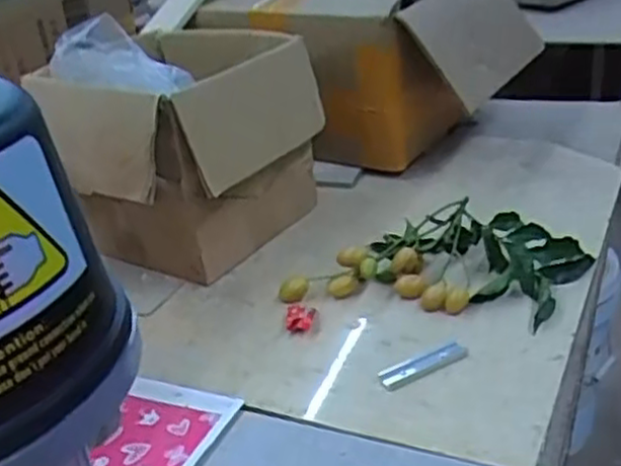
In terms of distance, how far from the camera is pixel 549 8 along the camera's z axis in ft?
5.82

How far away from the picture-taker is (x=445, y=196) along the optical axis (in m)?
0.91

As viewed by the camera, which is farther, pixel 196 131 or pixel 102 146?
pixel 196 131

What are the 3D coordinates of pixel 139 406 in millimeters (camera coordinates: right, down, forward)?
(-141, 143, 622)

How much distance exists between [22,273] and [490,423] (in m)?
0.46

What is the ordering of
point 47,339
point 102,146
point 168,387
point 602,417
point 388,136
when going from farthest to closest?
point 602,417 → point 388,136 → point 102,146 → point 168,387 → point 47,339

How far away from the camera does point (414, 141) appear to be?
3.662ft

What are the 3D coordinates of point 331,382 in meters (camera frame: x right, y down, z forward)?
(0.018, 0.123, 0.616)

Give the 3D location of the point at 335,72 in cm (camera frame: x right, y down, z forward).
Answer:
(2.9, -18.6, 86.5)

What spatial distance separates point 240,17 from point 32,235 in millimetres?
804

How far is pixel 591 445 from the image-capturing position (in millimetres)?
1427

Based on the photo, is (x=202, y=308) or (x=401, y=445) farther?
(x=202, y=308)

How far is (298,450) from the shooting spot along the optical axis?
0.55 m

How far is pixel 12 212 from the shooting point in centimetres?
14.9

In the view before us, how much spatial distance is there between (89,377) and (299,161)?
2.248 feet

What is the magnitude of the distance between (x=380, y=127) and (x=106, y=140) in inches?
15.19

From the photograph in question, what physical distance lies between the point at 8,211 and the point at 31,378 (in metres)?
0.03

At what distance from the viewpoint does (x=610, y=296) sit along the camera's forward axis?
1314 millimetres

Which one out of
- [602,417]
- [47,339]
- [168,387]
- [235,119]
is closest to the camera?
[47,339]

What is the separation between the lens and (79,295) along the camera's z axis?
167 mm

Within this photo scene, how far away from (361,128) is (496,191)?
0.19m

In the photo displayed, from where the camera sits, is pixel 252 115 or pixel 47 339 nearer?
pixel 47 339

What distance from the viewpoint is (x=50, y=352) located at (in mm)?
157
